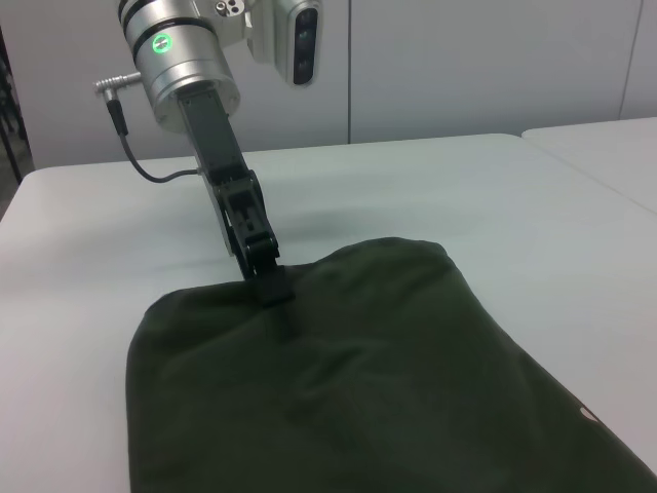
* **point (183, 430) depth from viewpoint:** 32 cm
* **range to point (106, 298):** 45 cm
* **depth to point (387, 93):** 79 cm
* **z offset point (432, 78) from point (168, 404):** 46 cm
* **point (183, 430) ↔ point (387, 93) distance:** 58 cm
* **point (432, 78) → point (106, 298) length:** 52 cm
